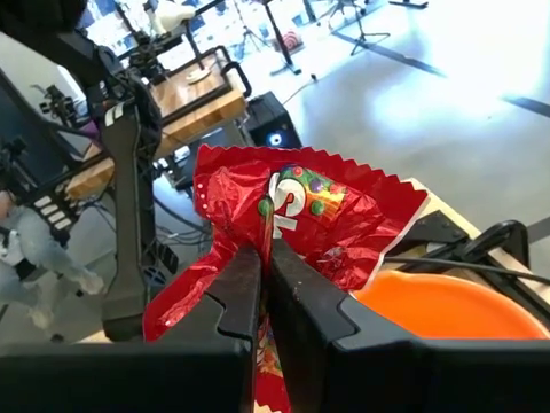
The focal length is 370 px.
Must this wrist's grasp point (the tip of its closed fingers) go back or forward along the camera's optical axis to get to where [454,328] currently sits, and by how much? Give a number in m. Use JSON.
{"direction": "forward", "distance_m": 0.203}

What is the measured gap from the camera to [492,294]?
0.920ft

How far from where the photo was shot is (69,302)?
2083mm

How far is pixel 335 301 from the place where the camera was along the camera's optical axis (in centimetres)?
7.3

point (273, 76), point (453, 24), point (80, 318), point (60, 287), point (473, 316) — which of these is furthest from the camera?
point (273, 76)

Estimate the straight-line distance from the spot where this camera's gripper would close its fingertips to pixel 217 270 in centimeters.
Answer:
1.7

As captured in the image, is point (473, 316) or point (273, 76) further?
point (273, 76)

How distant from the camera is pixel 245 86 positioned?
1647 millimetres

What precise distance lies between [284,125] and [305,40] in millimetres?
2727

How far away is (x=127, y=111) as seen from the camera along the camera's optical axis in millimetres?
468

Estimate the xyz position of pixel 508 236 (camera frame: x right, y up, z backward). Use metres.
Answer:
(0.260, -0.034, -0.444)

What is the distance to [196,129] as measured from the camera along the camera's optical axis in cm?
140.6

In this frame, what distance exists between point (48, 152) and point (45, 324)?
104.8cm

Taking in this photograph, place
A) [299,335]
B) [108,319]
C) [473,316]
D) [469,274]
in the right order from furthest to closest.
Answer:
[469,274] → [108,319] → [473,316] → [299,335]

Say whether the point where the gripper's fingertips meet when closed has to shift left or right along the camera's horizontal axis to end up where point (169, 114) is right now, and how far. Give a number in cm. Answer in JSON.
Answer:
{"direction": "left", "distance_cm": 44.8}

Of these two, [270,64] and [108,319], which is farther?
[270,64]

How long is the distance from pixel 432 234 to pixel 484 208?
1.308 m

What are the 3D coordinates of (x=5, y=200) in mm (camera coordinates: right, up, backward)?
(-1222, 29, -1561)

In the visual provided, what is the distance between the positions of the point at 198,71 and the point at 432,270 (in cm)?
173.2

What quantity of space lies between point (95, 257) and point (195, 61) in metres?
1.287

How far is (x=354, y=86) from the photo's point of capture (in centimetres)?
314.0

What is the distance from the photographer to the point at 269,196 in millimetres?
109

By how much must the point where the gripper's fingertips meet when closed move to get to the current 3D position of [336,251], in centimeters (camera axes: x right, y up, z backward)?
(1.9, 0.4, -0.2)

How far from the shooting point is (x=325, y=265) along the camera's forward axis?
112 mm

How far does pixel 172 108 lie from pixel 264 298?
1609 millimetres

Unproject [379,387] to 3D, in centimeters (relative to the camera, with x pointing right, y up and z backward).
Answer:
(1.2, -2.1, -4.4)

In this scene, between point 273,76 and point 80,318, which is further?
point 273,76
